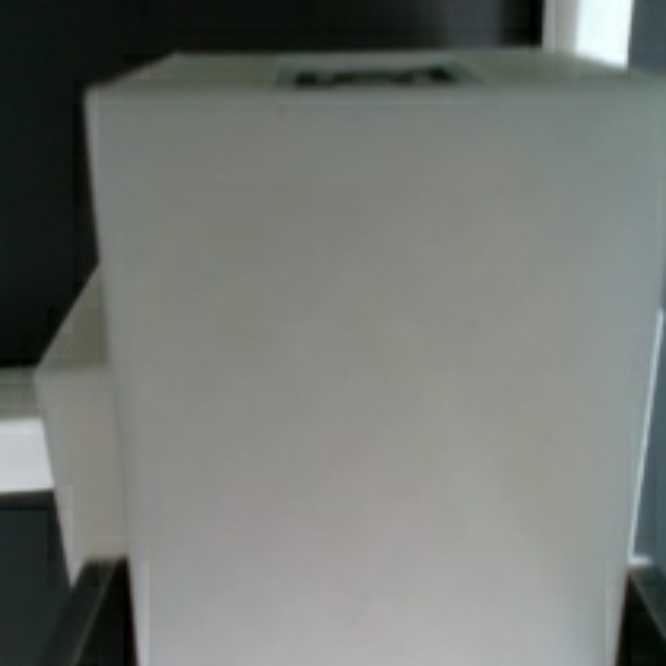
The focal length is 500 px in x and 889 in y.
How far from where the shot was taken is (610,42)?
0.185 metres

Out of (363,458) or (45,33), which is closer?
(363,458)

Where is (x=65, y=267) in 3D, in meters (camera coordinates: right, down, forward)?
(-0.120, -0.016, 0.224)

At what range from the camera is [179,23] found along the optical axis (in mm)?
203

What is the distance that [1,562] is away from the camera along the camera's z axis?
0.829 ft

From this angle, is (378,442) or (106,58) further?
(106,58)

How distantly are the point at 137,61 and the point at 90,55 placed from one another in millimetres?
19

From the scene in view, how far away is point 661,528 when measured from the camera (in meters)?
0.271

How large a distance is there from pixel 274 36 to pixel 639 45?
0.507 feet

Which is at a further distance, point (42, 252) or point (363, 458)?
point (42, 252)

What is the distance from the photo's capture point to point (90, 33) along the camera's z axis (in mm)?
202

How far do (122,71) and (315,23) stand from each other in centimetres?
8.0

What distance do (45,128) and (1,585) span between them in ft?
0.454

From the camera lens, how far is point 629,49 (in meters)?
0.214

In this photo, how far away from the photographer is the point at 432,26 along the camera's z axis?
207 mm

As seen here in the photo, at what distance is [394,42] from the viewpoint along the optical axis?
8.18 inches

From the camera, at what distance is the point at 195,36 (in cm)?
20.5

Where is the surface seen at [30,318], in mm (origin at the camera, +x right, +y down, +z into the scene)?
(-137, -4, 228)

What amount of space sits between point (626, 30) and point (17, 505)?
0.953 ft

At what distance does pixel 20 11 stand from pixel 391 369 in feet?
0.665

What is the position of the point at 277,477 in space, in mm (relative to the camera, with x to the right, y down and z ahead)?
(-7, 11, 67)
